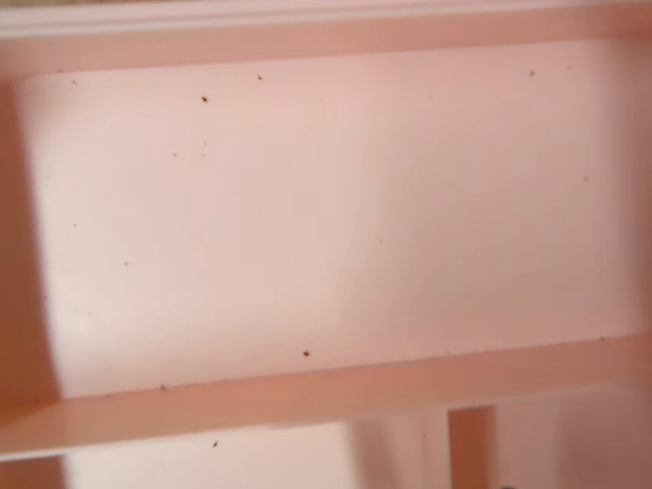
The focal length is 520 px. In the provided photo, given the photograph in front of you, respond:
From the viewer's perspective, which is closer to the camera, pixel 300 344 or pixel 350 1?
pixel 350 1

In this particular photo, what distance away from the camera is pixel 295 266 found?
0.420 feet

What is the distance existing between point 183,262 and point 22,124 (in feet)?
0.149

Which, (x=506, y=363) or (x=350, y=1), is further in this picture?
(x=506, y=363)

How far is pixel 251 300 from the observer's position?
12.9 centimetres

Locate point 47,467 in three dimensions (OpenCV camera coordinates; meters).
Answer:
(-0.068, 0.051, 0.137)

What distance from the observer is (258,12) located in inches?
3.88

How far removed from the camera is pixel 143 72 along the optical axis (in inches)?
4.81

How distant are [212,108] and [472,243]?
0.228 ft

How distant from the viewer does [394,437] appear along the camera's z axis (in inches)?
5.31

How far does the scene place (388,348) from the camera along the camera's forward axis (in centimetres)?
13.1

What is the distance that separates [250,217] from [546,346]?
0.263 ft

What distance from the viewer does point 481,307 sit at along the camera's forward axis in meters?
0.130

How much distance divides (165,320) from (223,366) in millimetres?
17

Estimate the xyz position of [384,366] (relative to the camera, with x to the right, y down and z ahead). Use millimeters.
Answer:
(15, 28, 130)

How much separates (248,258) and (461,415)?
0.065 meters

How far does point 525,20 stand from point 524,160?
1.26 inches

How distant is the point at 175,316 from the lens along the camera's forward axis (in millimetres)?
130

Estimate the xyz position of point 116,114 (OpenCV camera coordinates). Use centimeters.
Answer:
(-4.7, -2.8, 12.3)

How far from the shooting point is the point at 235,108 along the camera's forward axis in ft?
0.404
